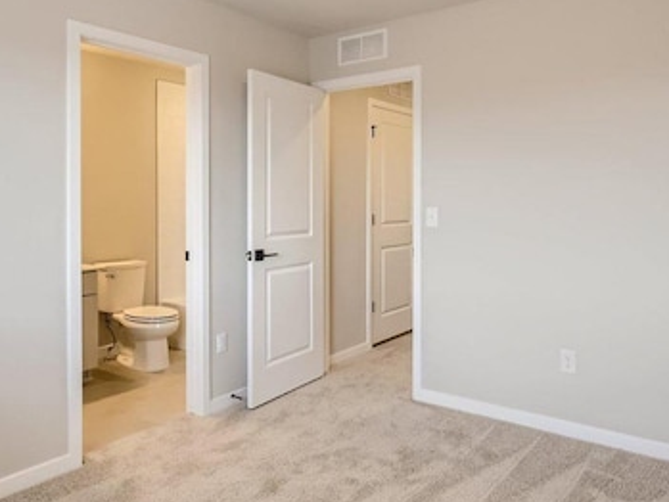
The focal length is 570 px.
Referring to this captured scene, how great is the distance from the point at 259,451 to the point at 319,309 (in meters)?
1.28

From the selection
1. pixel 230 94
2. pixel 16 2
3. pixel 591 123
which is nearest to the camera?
pixel 16 2

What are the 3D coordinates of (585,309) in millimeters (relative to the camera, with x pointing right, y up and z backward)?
(1289, -295, -2950)

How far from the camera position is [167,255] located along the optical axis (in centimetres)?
476

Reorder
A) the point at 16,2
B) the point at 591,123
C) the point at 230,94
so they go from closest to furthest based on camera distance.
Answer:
the point at 16,2
the point at 591,123
the point at 230,94

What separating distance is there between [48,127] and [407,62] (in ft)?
6.80

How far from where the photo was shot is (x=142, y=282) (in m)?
4.46

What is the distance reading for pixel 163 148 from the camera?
4745 millimetres

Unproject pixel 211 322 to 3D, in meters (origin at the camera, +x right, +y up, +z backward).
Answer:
(-0.71, -0.41, -3.34)

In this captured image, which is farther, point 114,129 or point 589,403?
point 114,129

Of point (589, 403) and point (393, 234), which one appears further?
point (393, 234)

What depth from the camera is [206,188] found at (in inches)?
128

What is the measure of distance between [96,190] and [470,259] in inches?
111

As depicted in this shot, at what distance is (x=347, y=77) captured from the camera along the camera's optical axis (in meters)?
3.76

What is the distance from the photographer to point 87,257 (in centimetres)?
432

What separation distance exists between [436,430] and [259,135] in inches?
76.0

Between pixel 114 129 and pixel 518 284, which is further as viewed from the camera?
pixel 114 129

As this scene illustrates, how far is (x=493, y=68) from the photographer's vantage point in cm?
316

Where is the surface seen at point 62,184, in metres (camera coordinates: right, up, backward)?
(-1.21, 0.30, -2.53)

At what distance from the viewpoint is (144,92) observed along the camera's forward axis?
181 inches

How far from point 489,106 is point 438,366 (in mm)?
1566

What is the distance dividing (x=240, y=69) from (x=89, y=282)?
5.64 ft

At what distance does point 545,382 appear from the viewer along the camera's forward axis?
3113mm
